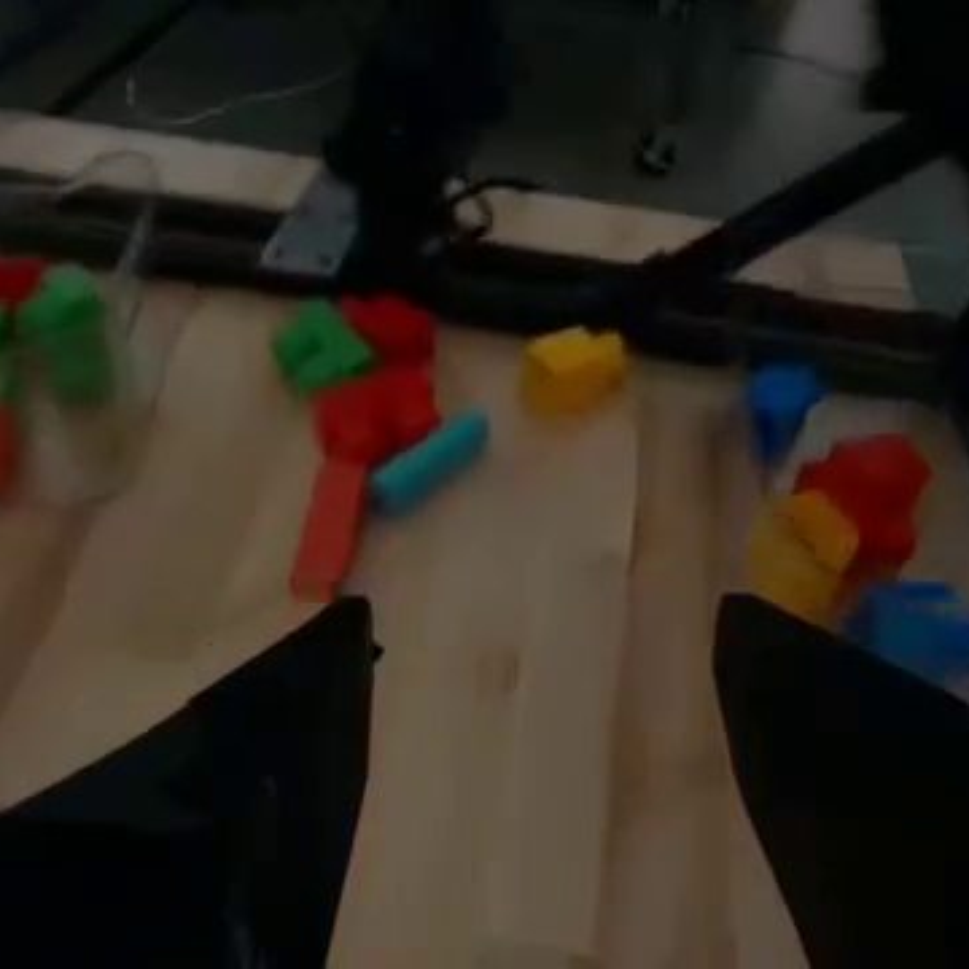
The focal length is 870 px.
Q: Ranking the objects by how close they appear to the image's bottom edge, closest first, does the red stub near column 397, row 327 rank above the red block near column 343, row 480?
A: no
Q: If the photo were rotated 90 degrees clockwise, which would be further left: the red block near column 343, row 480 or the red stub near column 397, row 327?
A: the red block
